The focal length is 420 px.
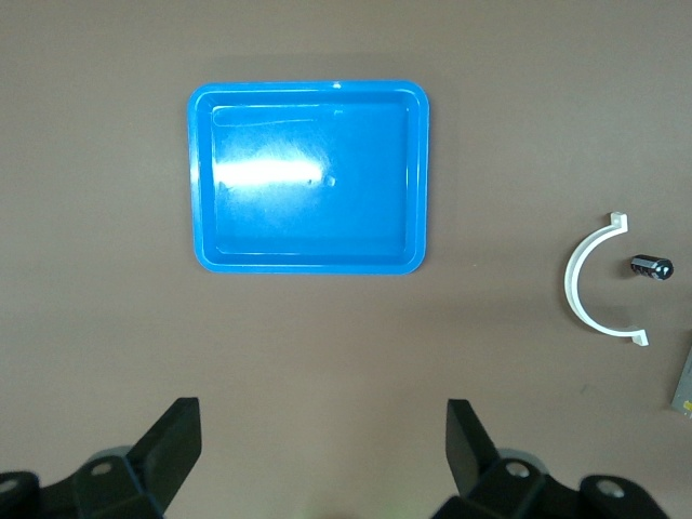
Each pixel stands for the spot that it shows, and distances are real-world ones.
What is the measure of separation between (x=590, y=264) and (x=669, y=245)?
0.374ft

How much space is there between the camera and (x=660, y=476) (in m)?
0.66

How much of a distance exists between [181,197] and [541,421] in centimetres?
65.4

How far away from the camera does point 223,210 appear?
626 millimetres

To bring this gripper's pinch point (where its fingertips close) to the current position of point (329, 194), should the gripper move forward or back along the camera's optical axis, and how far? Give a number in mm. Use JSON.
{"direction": "forward", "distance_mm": 450}

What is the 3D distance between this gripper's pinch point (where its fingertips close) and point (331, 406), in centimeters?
52.8

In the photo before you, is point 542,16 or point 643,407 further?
point 643,407

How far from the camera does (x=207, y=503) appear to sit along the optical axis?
0.70 m

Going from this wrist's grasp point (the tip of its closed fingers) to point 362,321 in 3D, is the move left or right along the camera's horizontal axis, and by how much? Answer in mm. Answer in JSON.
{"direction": "right", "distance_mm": 31}

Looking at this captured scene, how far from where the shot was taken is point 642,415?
645 mm

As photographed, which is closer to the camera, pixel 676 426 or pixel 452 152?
pixel 452 152

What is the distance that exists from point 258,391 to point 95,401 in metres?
0.28

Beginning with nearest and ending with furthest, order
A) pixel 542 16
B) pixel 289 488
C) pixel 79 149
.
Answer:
pixel 542 16, pixel 79 149, pixel 289 488

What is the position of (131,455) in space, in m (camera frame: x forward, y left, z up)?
(0.117, 0.061, -0.054)

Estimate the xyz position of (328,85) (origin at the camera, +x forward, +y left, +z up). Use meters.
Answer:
(0.564, 0.029, 0.241)

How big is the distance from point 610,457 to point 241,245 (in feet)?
2.19

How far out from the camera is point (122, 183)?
627 millimetres

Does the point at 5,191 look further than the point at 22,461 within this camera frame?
No

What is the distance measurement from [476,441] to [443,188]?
1.715 ft

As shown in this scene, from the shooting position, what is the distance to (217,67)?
1.955 ft

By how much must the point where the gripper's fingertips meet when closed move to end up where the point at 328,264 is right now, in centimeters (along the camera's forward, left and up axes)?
(44.7, 2.1, 6.2)

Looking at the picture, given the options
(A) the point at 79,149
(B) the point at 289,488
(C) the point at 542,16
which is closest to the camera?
(C) the point at 542,16

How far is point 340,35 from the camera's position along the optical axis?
0.58 metres

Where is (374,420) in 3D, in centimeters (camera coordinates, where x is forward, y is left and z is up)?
(66.6, -4.0, -24.8)

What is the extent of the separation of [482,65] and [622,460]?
2.103 ft

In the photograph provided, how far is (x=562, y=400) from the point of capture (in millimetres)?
647

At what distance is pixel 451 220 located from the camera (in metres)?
0.61
